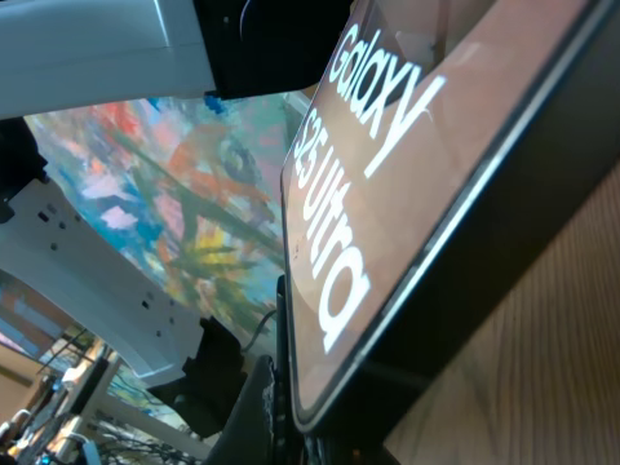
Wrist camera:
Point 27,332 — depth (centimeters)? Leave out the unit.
199.4

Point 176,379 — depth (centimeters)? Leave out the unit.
35.4

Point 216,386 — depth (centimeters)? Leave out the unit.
38.0

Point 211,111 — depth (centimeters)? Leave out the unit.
89.2

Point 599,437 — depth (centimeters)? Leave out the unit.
25.0

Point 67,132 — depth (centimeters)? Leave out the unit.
105.1

